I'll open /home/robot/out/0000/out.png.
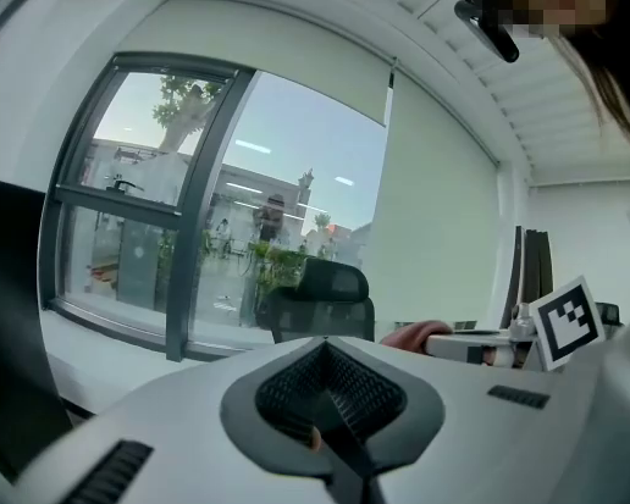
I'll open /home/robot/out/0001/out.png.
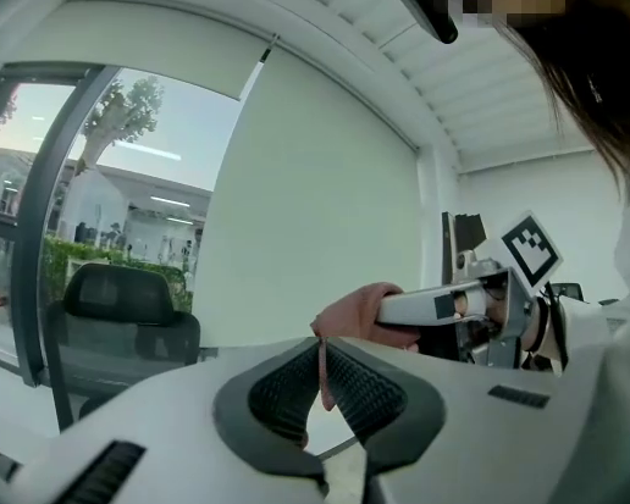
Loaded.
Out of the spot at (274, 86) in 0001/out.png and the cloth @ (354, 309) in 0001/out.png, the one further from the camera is the spot at (274, 86) in 0001/out.png.
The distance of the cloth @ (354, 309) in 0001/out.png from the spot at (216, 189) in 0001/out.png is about 0.78 metres.
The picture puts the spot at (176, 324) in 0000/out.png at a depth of 0.71 metres.
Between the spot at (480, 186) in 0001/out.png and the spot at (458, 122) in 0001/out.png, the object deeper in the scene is the spot at (480, 186) in 0001/out.png.
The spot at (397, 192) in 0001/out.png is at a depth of 1.44 metres.
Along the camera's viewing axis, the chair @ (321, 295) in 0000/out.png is 0.72 metres out.
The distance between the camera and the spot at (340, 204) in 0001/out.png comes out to 1.07 metres.
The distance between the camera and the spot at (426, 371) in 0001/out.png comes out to 0.06 metres.
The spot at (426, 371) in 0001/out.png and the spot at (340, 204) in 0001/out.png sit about 1.07 metres from each other.
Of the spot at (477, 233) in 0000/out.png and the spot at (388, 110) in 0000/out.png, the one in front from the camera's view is the spot at (388, 110) in 0000/out.png.
